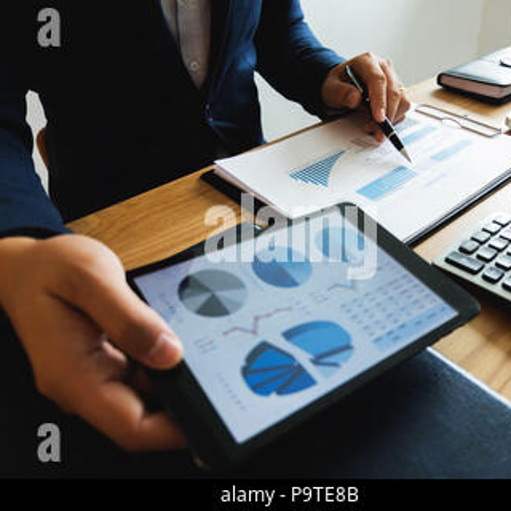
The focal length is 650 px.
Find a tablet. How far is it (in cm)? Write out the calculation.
Position in the image: (288, 323)
Edge pixels: (154, 377), (435, 269)
Span in pixels = sqrt((435 - 154)^2 + (377 - 269)^2) = 301 px
Actual span ≈ 20.1 cm
Depth = focal length * actual span / span in pixels = 650 * 20.1 / 301 = 43.4 cm
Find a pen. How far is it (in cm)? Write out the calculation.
Position in the image: (385, 122)
Edge pixels: (347, 66), (411, 162)
Span in pixels = sqrt((411 - 347)^2 + (162 - 66)^2) = 115 px
Actual span ≈ 11.3 cm
Depth = focal length * actual span / span in pixels = 650 * 11.3 / 115 = 63.9 cm
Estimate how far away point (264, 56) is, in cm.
83.5
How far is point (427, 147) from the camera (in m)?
0.64
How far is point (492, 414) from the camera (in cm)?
42.3
